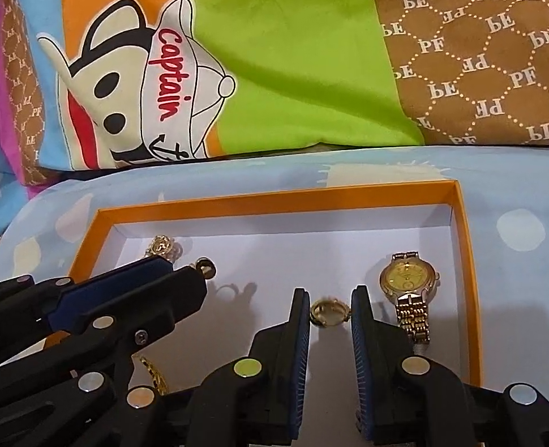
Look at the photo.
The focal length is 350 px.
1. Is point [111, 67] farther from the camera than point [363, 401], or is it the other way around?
Point [111, 67].
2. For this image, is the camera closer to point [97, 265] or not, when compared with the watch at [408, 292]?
No.
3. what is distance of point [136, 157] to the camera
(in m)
0.299 m.
